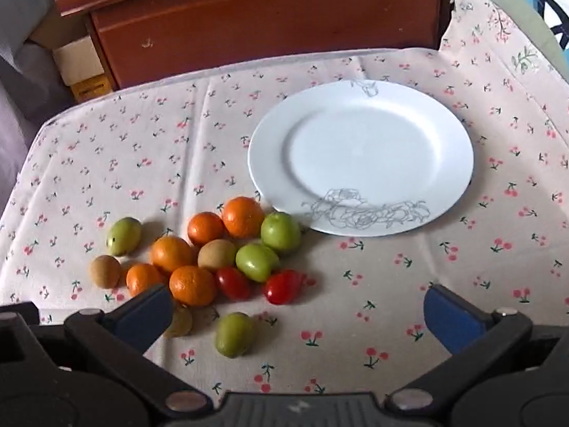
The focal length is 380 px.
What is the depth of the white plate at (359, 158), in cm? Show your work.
True size ≈ 20.3 cm
Edges: (248, 158), (473, 158)
Size in the image = 473 - 248 = 225 px
Distance = focal length · true size / size in the image = 380 · 20.3 / 225 = 34.3 cm
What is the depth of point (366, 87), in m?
0.40
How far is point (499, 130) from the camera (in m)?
0.35
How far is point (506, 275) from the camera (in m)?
0.25
